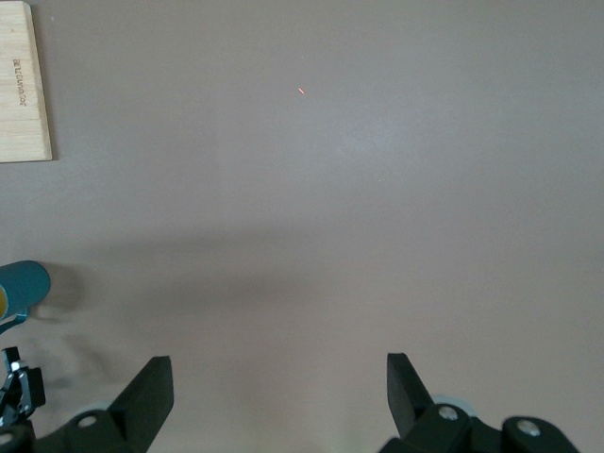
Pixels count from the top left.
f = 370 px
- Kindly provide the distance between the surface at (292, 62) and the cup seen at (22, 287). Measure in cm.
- About 55.2 cm, straight-line.
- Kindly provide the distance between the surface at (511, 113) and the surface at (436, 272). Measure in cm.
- About 28.5 cm, straight-line.
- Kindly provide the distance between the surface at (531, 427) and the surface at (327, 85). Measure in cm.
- About 56.0 cm, straight-line.
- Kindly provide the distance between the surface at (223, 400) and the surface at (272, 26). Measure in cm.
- About 64.2 cm, straight-line.
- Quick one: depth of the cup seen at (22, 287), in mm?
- That's 567 mm.
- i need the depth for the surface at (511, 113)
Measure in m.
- Somewhere near 0.585 m.
